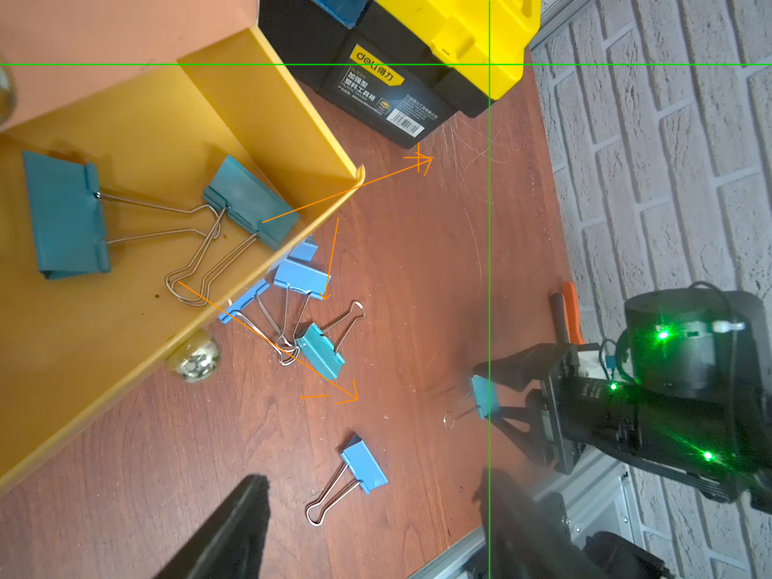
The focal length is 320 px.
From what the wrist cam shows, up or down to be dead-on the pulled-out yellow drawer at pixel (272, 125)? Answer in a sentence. In the wrist camera image, pointing straight at the pulled-out yellow drawer at pixel (272, 125) requires the gripper to move up.
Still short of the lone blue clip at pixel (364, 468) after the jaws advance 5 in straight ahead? Yes.
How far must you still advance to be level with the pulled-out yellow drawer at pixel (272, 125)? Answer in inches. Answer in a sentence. For the fingertips to be even with the pulled-out yellow drawer at pixel (272, 125), the arm must advance 5.4 in.
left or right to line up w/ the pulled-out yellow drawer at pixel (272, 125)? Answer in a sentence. The pulled-out yellow drawer at pixel (272, 125) is positioned to the gripper's left.
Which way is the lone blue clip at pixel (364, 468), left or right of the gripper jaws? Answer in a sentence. With the gripper as reference, the lone blue clip at pixel (364, 468) sits to the left.
